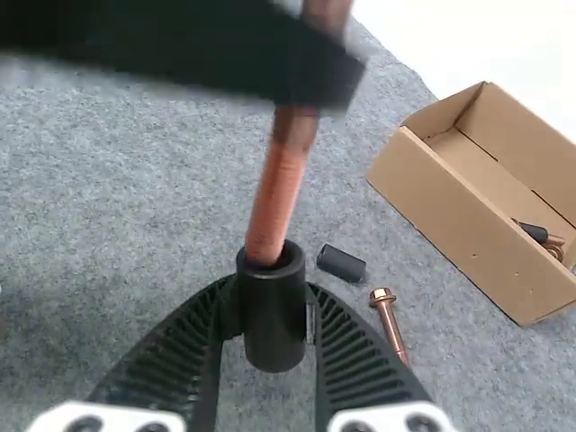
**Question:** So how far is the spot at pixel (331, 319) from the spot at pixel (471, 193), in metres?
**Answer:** 0.248 metres

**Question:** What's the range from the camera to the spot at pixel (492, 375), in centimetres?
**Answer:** 30.6 centimetres

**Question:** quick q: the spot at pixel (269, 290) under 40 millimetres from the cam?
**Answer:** no

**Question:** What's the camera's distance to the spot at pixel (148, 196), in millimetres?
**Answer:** 302 millimetres

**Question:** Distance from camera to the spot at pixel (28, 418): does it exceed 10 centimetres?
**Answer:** yes

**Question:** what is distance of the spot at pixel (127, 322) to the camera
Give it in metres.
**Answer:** 0.247 metres

